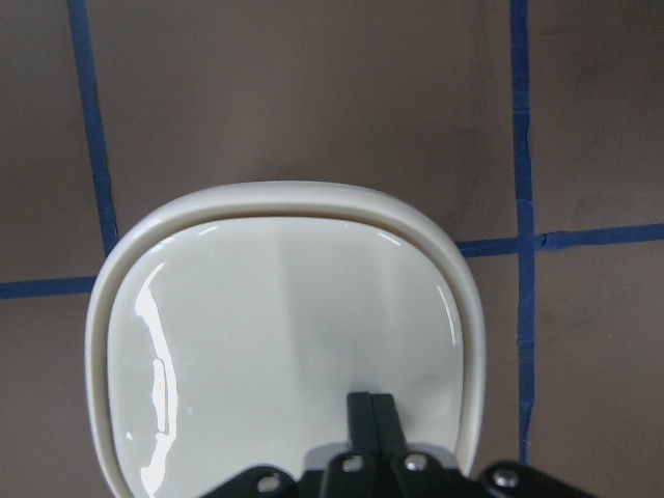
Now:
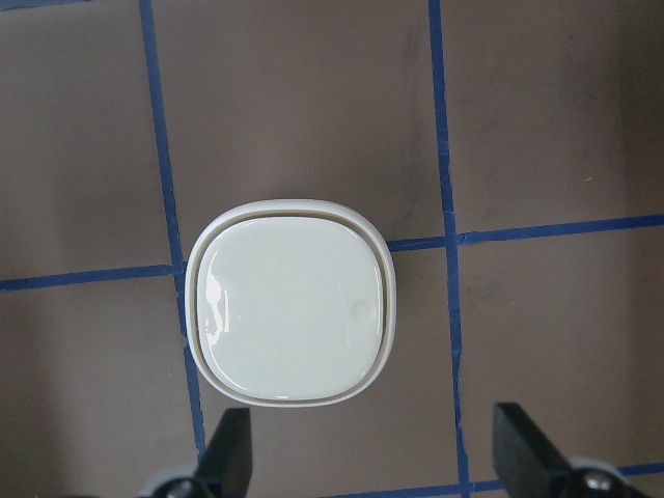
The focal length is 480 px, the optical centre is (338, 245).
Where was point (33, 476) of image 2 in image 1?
out of view
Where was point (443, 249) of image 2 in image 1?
[514, 256]
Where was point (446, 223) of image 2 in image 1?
[520, 218]
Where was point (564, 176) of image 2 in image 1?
out of view
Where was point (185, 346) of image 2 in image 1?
hidden
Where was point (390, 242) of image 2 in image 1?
hidden
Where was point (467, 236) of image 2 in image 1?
[550, 237]
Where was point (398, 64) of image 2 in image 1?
out of view
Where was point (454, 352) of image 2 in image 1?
[523, 404]
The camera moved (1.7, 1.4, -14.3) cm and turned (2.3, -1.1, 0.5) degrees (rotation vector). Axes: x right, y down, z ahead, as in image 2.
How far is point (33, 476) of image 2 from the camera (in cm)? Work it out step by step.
Match in image 1: out of view, so can't triangulate
Estimated depth ≈ 45.5 cm
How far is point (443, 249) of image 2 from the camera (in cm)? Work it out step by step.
Match in image 1: (514, 256)
Lens distortion: small
Corrected for the turn = (514, 256) rotated by (-2.3, 1.1, -0.5) degrees = (525, 274)
Parallax in x = 525 − 443 = 82 px
Pixels from centre = 525 − 338 = 187 px
Depth = (focal length × move right − pixels from centre × move ahead) / parallax = (480 × 1.7 − 187 × (-14.3)) / 82 = (816 − (-2674.1)) / 82 = 3490.1 / 82 = 42.6 cm
